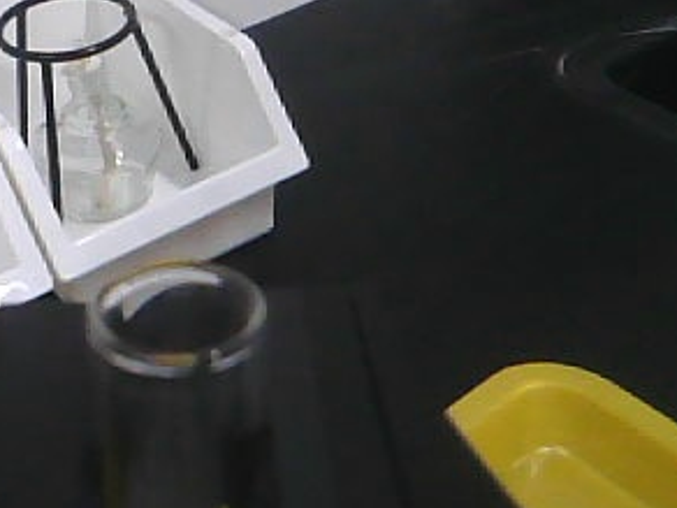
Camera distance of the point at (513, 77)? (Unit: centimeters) 78.0
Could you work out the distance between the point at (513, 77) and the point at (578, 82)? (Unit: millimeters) 40
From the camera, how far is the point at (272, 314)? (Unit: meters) 0.102
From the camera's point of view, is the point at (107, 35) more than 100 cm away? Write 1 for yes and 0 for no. 0
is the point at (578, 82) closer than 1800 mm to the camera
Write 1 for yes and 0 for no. 1
